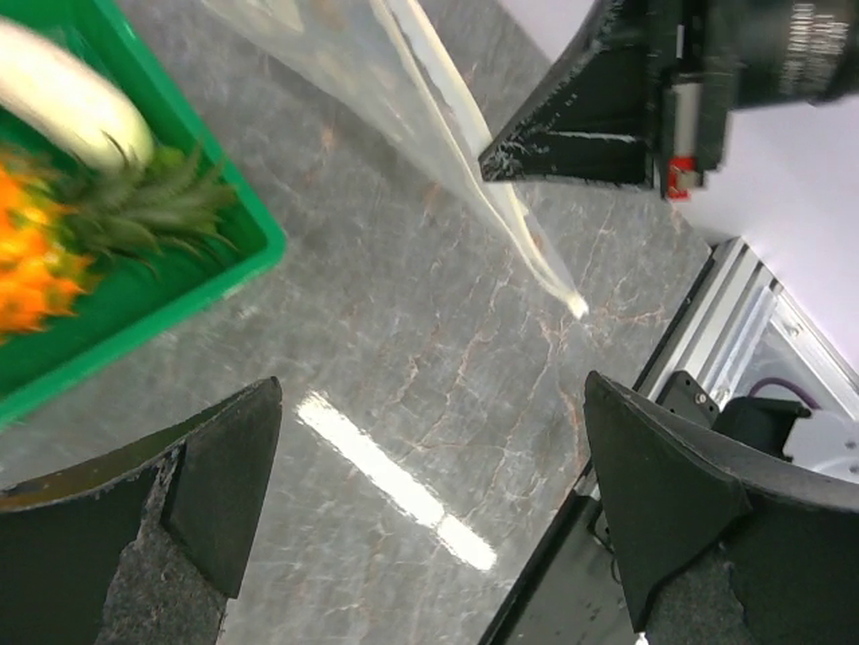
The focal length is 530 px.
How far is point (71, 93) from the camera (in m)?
0.318
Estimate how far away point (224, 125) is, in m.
0.410
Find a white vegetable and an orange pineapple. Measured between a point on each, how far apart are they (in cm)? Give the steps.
White vegetable: at (74, 94), depth ~ 31.8 cm
Orange pineapple: at (54, 242), depth ~ 27.4 cm
Offset across the image ~ 10.0 cm
Depth offset = 31.8 - 27.4 = 4.4 cm
Total distance = sqrt(offset across the image**2 + depth offset**2) = sqrt(10.0**2 + 4.4**2) = 10.9 cm
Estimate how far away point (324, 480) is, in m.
0.388
